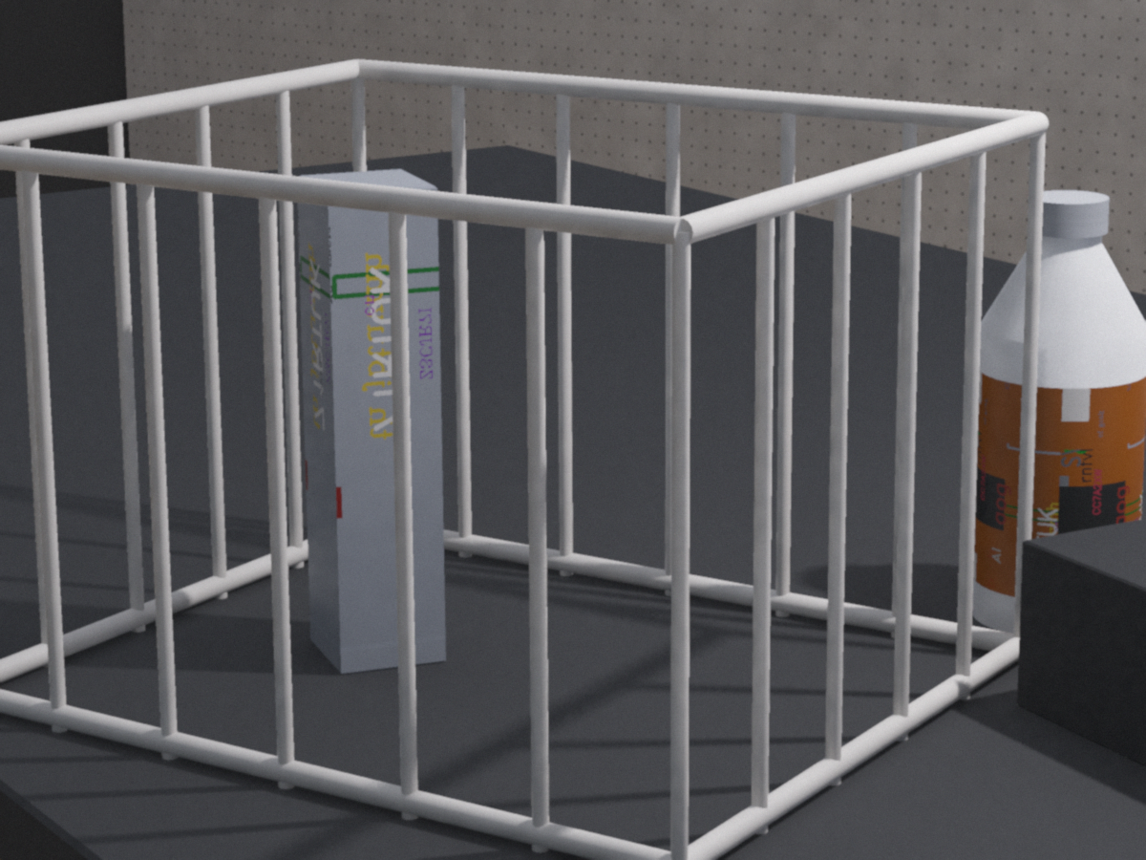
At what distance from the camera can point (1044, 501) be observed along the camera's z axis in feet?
3.568

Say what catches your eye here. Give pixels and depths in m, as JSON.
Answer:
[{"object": "bottle", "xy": [1069, 400], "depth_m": 1.076}]

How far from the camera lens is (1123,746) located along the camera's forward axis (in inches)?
38.48

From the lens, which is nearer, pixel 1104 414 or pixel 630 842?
pixel 630 842

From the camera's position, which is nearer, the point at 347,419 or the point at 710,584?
the point at 347,419

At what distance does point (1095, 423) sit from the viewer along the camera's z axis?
1.079 m

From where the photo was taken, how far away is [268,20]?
4.810 meters

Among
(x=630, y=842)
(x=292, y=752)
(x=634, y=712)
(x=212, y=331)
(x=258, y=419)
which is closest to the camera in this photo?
(x=630, y=842)

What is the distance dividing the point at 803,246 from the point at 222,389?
0.513 meters

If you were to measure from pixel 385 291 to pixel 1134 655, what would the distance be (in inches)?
11.53

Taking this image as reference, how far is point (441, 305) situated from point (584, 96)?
1.930 ft

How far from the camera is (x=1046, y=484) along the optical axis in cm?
108.6

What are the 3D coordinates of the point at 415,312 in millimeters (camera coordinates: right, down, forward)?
(-57, -42, 1042)

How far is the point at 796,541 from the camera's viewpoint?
1229mm

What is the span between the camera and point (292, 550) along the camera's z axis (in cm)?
119.1

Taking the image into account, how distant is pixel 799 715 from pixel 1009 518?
0.437 feet

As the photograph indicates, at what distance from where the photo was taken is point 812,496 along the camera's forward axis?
129.7cm

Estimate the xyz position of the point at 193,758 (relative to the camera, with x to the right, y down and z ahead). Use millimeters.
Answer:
(-128, 111, 974)
